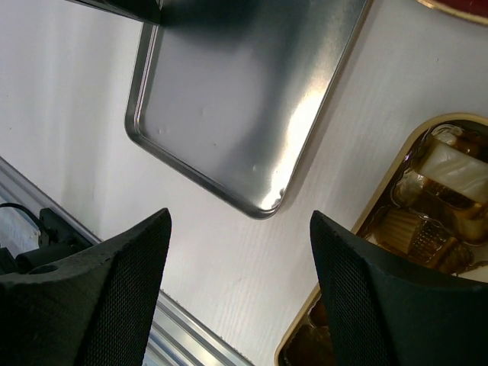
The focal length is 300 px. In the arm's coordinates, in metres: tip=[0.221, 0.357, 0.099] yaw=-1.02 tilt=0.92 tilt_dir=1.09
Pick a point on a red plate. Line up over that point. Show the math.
Red plate: at (470, 13)
Where the gripper would land: (304, 196)
Gap right in the picture ≈ 0.090 m
Gap up in the picture ≈ 0.106 m
Picture right, in the arm's axes = (cos(yaw), sin(yaw)) = (cos(-1.02), sin(-1.02)) = (0.523, -0.852)
Picture up, in the arm's axes = (-sin(yaw), cos(yaw)) = (0.852, 0.523)
Move = gap right × picture right + gap up × picture up = 0.090 × (0.523, -0.852) + 0.106 × (0.852, 0.523) = (0.137, -0.021) m
Target = tip + move = (0.221, 0.357) + (0.137, -0.021) = (0.358, 0.336) m
Length of the move = √(0.137² + (-0.021)²) = 0.139 m
Lined up to begin with (within 0.02 m)? 0.139 ≥ 0.02, so no
